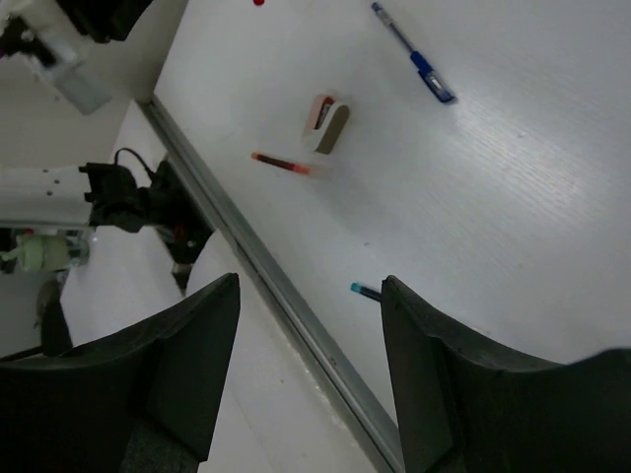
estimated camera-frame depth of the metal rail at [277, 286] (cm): 50
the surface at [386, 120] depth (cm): 40
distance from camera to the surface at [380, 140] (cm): 40
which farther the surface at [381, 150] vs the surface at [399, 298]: surface at [381, 150]
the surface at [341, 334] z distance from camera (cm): 43
